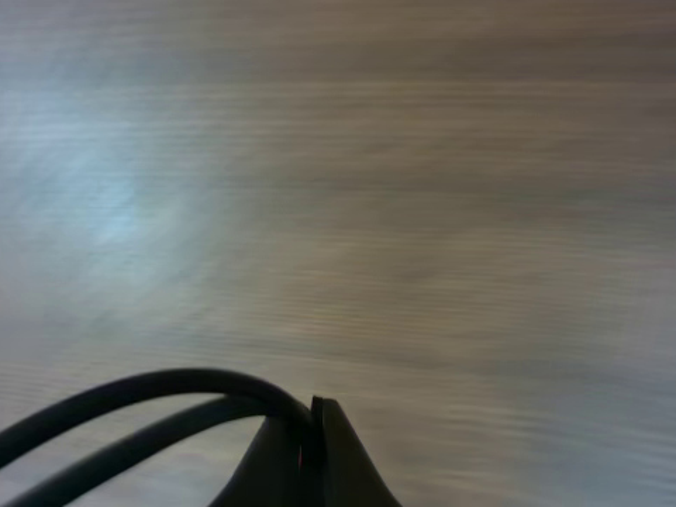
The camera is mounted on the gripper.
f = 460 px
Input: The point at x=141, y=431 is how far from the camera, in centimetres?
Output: around 18.1 centimetres
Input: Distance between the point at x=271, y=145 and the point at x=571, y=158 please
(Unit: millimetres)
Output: around 102 millimetres
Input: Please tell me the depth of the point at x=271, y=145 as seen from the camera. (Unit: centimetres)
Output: around 16.7 centimetres
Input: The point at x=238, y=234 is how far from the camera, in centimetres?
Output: around 17.1 centimetres
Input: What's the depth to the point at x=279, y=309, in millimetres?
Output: around 171 millimetres
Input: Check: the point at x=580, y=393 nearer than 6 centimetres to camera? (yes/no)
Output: no
